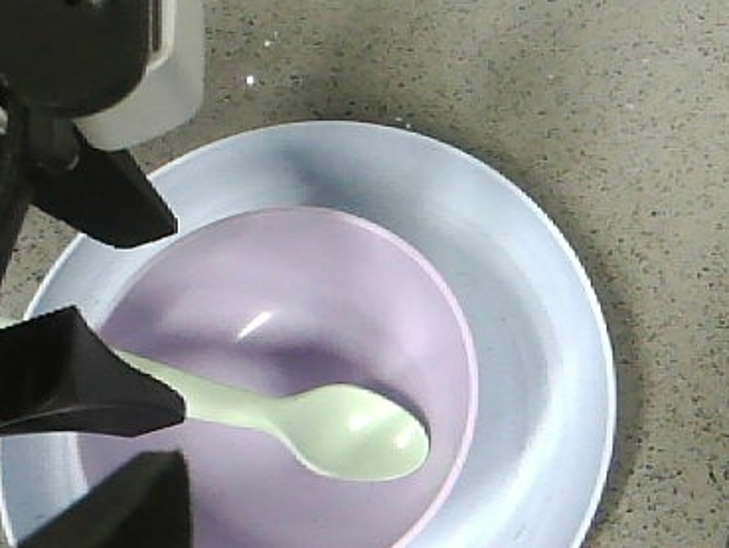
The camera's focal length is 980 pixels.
What's the range from the camera to the spot at (101,384)? (Unit: centimetres) Tell me briefly.
Answer:
Its depth is about 23.6 cm.
Tell me the distance from the camera to the spot at (532,398). (Unit: centimetres) Tell me briefly.
Answer:
It's 36.0 cm away.
The spot at (123,6) is it farther from camera than the spot at (24,442)? True or false?
Answer:
false
Not the pixel distance, the real one: how far is the spot at (532,398) from the spot at (24,442)? (Unit: centimetres) Tell me briefly.
Answer:
My estimate is 18.5 cm.
Is the spot at (62,171) nearer to the camera than the spot at (453,84), or the other way round? Tell me briefly.
Answer:
It's the spot at (62,171).
camera to the spot at (83,254) distance pls
(Unit: centimetres) Tell me briefly.
Answer:
Estimated at 39.6 cm.
